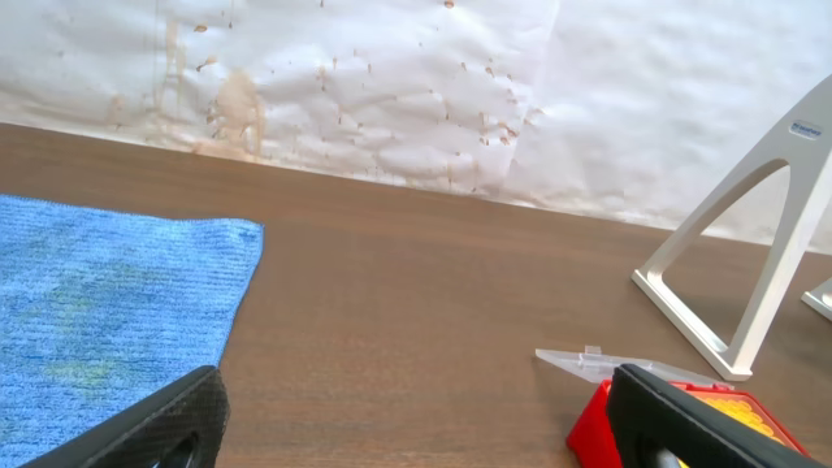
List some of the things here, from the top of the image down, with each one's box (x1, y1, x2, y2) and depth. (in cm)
white plastic stand: [632, 77, 832, 381]; 36.9 cm
blue cloth: [0, 195, 263, 467]; 30.3 cm
white plastic stand: [802, 278, 832, 320]; 57.5 cm
red plastic box: [567, 380, 809, 468]; 28.0 cm

